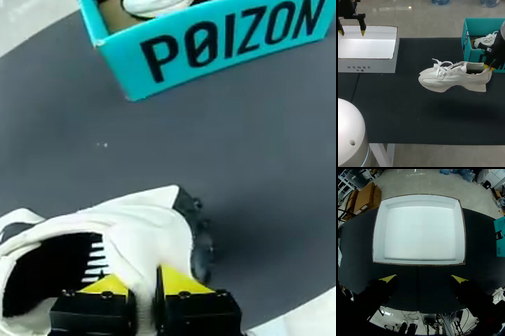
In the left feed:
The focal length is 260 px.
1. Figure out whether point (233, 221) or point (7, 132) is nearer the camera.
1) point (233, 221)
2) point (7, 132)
1
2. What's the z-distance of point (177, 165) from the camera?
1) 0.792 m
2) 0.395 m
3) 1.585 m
2
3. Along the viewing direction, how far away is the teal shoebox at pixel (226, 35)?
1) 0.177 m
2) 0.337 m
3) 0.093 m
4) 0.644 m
2
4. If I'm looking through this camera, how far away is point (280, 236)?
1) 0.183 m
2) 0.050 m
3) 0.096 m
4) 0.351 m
4
